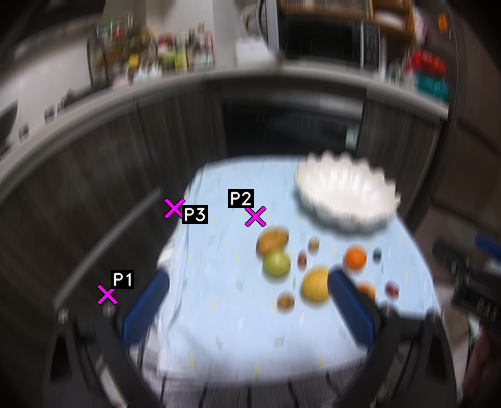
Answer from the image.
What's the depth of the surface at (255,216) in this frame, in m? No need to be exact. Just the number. 0.44
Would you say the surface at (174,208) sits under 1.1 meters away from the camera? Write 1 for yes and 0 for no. 1
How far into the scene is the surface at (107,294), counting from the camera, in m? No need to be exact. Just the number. 0.49
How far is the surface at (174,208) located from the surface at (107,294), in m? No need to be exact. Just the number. 0.44
